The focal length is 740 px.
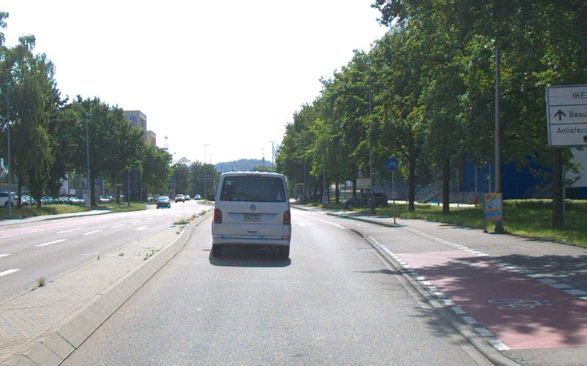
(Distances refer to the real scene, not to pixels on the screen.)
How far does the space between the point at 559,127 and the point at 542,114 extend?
19.4 inches

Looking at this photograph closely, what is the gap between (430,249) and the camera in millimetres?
19791

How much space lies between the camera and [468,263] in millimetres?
15993

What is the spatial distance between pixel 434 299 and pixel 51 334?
6.10 meters

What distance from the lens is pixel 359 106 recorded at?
56.1 meters

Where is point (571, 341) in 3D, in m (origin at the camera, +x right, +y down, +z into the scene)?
(2.80, 1.53, 7.66)

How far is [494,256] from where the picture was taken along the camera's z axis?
17.1 meters

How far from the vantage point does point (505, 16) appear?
18.1m

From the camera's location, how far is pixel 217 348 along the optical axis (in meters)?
7.29

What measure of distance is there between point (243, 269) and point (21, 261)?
5926 millimetres

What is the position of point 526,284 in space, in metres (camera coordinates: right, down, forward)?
(3.79, 1.58, 12.33)

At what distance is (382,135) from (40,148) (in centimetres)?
2650

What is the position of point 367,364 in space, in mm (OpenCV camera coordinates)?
(683, 1597, 6874)

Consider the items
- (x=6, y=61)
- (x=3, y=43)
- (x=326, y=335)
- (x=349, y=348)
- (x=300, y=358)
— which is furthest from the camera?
(x=6, y=61)

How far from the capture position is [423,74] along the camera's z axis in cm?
4663

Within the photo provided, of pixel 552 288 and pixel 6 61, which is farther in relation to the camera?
pixel 6 61

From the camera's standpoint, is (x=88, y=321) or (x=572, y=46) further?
(x=572, y=46)

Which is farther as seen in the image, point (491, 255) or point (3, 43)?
point (3, 43)

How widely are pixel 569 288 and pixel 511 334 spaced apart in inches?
153

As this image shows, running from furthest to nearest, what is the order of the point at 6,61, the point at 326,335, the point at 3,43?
the point at 6,61, the point at 3,43, the point at 326,335

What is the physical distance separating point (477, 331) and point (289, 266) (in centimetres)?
753

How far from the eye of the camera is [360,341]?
785 cm

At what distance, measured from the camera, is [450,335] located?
8.56m
